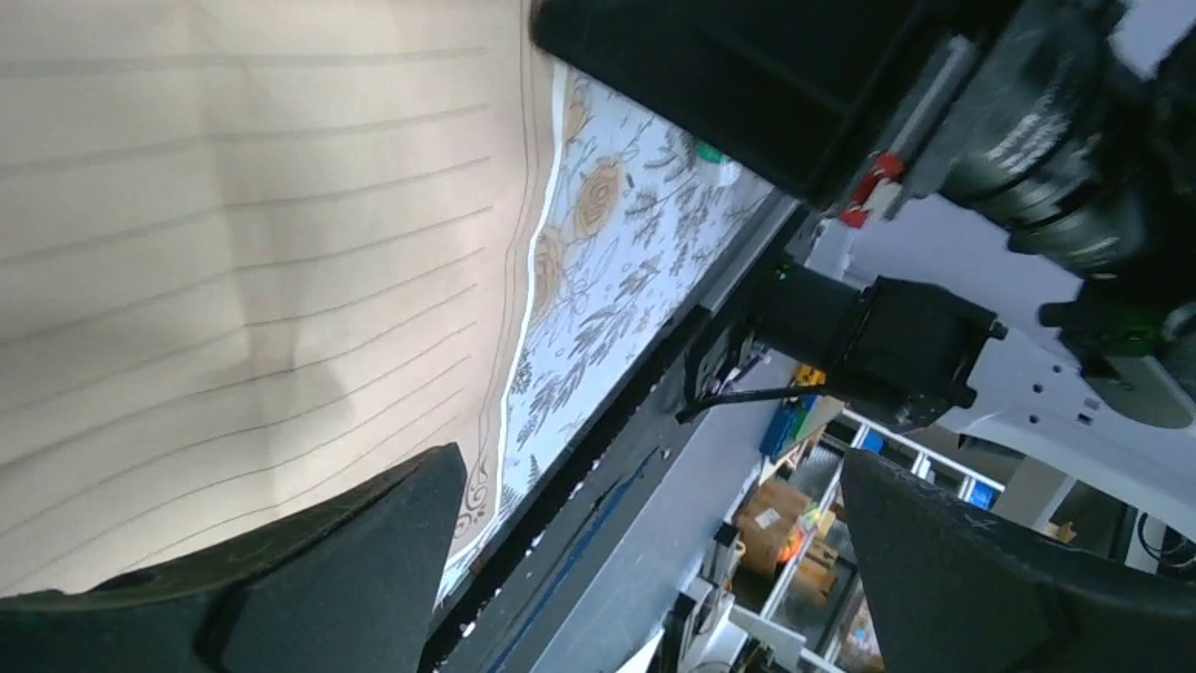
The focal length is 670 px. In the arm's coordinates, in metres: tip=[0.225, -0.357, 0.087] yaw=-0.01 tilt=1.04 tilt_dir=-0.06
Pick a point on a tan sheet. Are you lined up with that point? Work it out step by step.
Tan sheet: pixel (275, 158)
Going straight down, the gripper lands at: (396, 331)
Offset right in the image ≈ -0.008 m
Offset up in the image ≈ 0.058 m
Image right, in the arm's axes = (cos(yaw), sin(yaw)) = (cos(-0.01), sin(-0.01)) = (1.000, -0.010)
Image up, in the arm's axes = (-sin(yaw), cos(yaw)) = (0.010, 1.000)
Move = offset right × image right + offset up × image up = -0.008 × (1.000, -0.010) + 0.058 × (0.010, 1.000) = (-0.007, 0.058) m
New position = tip + move = (0.225, -0.357) + (-0.007, 0.058) = (0.218, -0.299) m
Distance to move = √((-0.007)² + 0.058²) = 0.058 m
Lined up (within 0.02 m)? 0.058 ≥ 0.02, so no
